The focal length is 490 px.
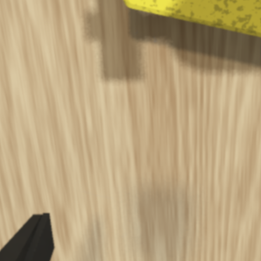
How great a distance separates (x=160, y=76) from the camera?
206 mm

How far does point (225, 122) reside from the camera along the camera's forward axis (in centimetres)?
21.4

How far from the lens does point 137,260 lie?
25.4 cm

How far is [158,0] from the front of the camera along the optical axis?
0.163m

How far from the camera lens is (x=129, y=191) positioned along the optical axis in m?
0.234
